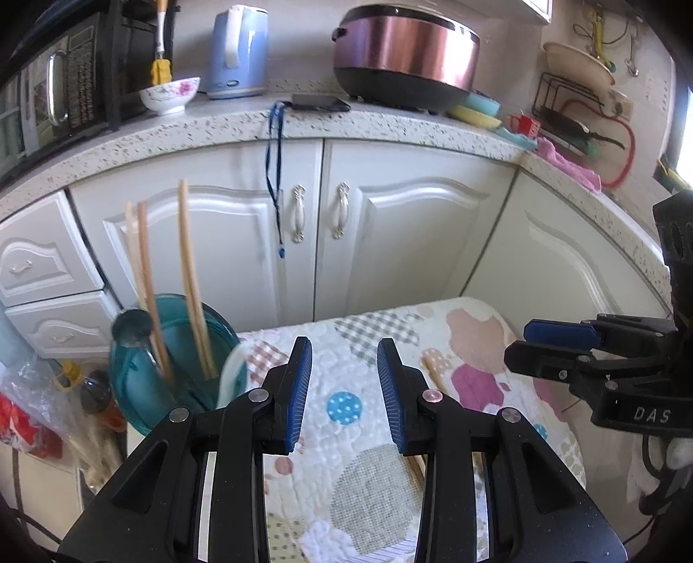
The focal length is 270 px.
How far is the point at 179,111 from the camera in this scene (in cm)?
35.4

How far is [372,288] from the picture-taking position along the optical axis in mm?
622

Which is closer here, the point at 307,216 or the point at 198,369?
the point at 198,369

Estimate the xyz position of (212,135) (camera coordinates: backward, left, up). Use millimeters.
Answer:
(-278, 169, 192)

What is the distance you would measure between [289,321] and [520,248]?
58.0 cm

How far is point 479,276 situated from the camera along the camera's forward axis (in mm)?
678

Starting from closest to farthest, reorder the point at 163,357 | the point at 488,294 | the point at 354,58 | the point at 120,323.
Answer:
the point at 120,323
the point at 163,357
the point at 354,58
the point at 488,294

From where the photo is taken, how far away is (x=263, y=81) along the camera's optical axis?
1.616 feet

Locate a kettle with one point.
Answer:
(236, 52)

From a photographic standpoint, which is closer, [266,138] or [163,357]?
[163,357]

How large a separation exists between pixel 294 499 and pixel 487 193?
0.64m

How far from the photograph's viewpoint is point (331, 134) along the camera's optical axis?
33.0 cm

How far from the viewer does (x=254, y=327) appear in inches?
23.61

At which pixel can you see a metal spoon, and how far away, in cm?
(132, 331), 16.6 cm

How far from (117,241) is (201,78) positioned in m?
0.53

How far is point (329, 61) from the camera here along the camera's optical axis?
1.921 feet

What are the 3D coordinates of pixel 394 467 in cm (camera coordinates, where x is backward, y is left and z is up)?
(-23.5, -5.6, -19.9)

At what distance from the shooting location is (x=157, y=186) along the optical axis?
31.0 centimetres

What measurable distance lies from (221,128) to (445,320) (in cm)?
42.5
